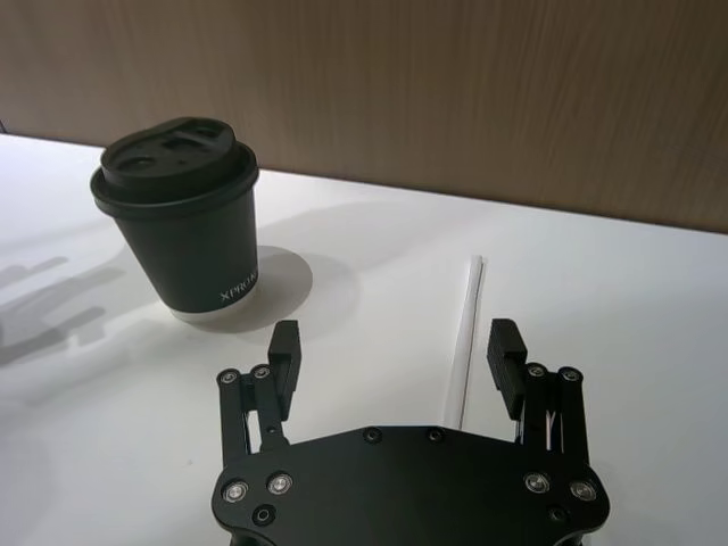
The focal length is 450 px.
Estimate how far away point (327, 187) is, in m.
0.43
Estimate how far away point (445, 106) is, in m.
0.37
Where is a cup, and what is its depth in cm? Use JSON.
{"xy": [187, 216], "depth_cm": 22.9}
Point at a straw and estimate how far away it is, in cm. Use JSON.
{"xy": [466, 329], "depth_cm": 29.0}
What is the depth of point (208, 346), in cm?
27.6
